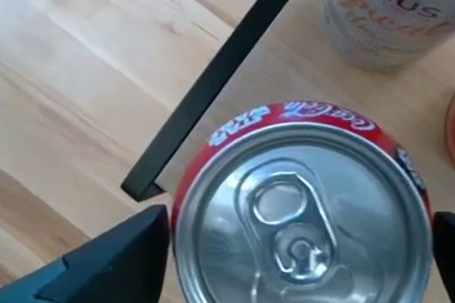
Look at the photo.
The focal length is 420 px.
> Want the red cola can at (302,206) closer to the image centre? Push it from which side, right or left?
1. right
2. left
1
> To find the red cola can at (302,206) in a copy of this photo flipped top-to-bottom, should you look on the right or left?
1. right
2. left
1
